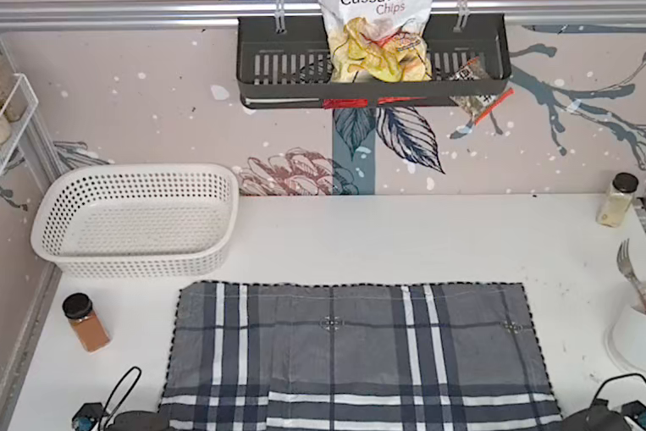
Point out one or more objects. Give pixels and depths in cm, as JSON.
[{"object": "white plastic basket", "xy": [96, 220], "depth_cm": 122.1}]
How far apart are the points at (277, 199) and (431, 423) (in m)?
0.563
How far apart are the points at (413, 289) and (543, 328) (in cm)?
23.0
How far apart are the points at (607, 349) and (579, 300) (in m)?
0.116
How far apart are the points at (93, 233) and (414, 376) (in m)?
0.674
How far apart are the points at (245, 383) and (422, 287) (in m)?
0.356
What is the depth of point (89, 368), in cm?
101.5
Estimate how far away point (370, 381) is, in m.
0.981
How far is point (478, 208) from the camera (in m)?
1.221
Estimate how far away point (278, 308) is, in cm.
107.5
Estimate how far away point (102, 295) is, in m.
1.097
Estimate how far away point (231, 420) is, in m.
0.944
